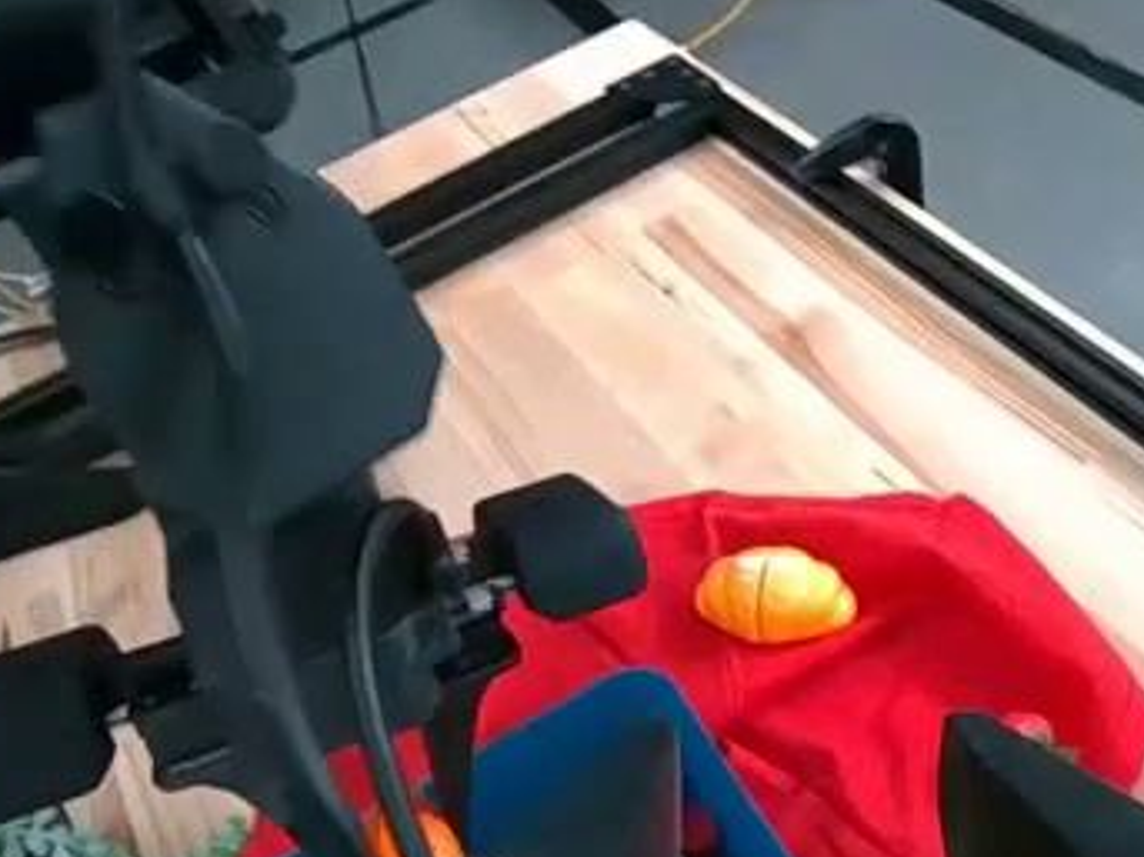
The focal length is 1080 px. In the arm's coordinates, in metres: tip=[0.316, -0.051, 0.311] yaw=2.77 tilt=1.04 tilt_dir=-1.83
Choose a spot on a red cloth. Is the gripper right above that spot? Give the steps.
Red cloth: at (972, 638)
Going straight down, the gripper lands: below the image
Offset right in the image ≈ 0.045 m
Offset up in the image ≈ 0.216 m
Image right, in the arm's axes = (cos(yaw), sin(yaw)) = (cos(2.77), sin(2.77)) = (-0.932, 0.363)
Image up, in the arm's axes = (-sin(yaw), cos(yaw)) = (-0.363, -0.932)
Move = offset right · image right + offset up · image up = 0.045 · (-0.932, 0.363) + 0.216 · (-0.363, -0.932) = (-0.120, -0.185) m
Goal = tip + move = (0.316, -0.051) + (-0.120, -0.185) = (0.196, -0.236) m
Length of the move = √((-0.120)² + (-0.185)²) = 0.221 m
Lined up (within 0.02 m)? 0.221 ≥ 0.02, so no
